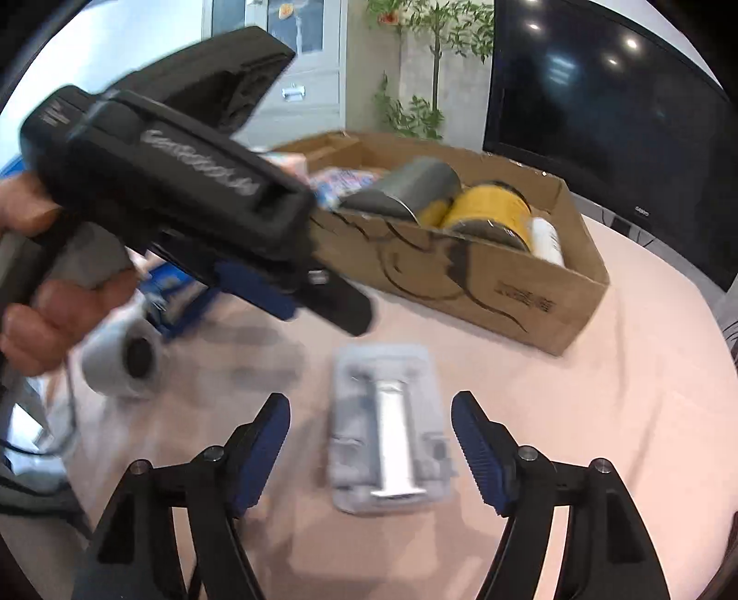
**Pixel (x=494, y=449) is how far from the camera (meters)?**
About 0.072 meters from the camera.

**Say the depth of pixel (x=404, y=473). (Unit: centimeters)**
12.8 centimeters from the camera.

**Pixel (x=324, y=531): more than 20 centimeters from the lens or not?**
No.

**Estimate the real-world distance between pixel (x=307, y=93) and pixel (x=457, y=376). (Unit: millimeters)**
approx 1006 millimeters

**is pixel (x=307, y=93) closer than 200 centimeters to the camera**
Yes.

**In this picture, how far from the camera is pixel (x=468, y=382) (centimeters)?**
It's about 17.5 centimeters away.

